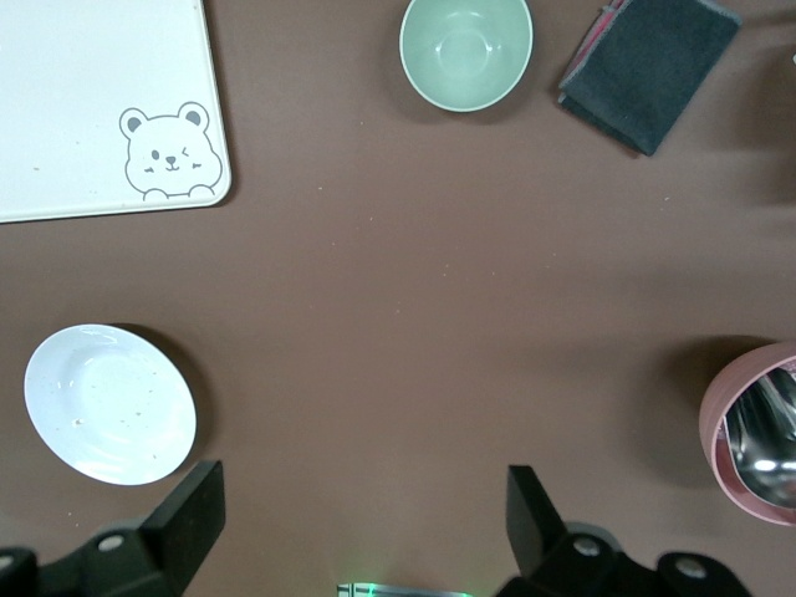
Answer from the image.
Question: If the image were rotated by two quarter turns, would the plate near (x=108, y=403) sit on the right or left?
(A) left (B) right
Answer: B

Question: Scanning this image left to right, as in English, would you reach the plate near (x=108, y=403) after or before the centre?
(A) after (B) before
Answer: B

